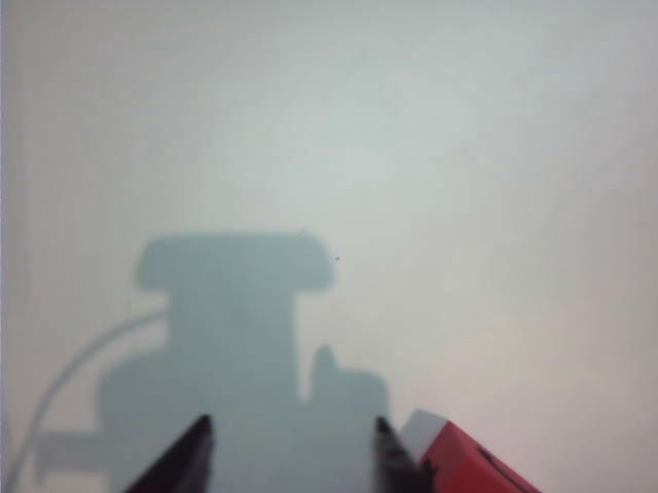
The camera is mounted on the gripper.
Q1. Measure how far the red block at (469,469) is from the gripper's fingertips. Report lengths in mm. Reply in plain English.
A1. From the end effector fingertips to the red block at (469,469) it is 83 millimetres.

